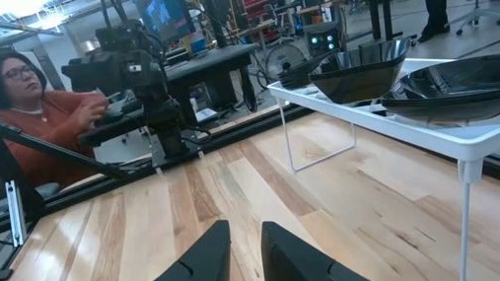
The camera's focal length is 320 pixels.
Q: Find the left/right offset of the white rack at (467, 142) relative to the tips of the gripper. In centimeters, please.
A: 14.7 centimeters right.
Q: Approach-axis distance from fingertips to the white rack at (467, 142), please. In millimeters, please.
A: 98 millimeters.
